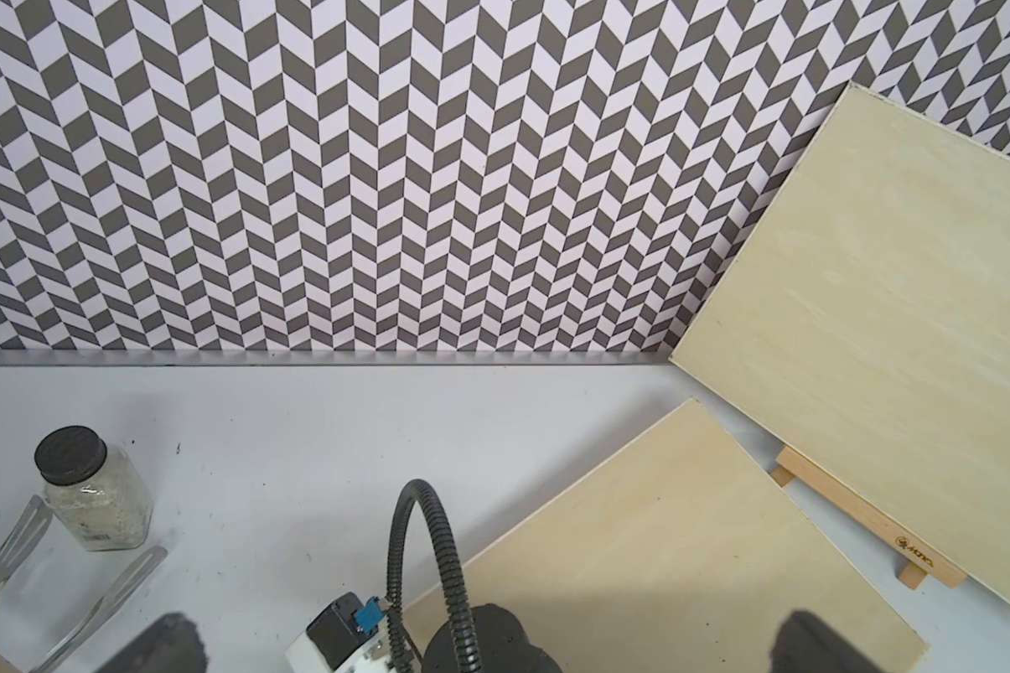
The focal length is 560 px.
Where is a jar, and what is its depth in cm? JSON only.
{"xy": [101, 499], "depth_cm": 45.1}
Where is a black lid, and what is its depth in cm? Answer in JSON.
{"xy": [72, 451], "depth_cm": 44.3}
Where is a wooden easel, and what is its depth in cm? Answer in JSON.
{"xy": [793, 468], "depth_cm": 60.8}
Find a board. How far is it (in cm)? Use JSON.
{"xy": [950, 322], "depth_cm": 50.6}
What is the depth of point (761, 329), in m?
0.596
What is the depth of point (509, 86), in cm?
48.3
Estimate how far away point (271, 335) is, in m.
0.651
